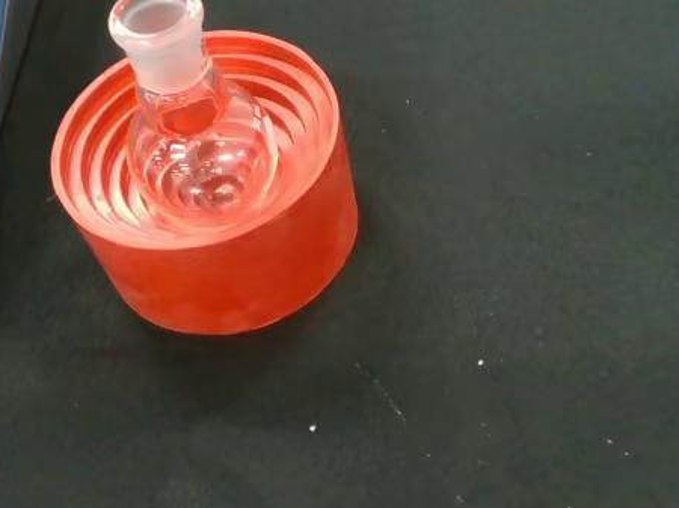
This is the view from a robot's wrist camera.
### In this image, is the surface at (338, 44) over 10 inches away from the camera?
Yes.

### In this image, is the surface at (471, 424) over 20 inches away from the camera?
No.

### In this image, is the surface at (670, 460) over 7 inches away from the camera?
Yes.

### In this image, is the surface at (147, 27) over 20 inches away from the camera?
No.

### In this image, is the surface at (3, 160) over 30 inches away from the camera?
No.

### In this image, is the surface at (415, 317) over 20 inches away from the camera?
No.

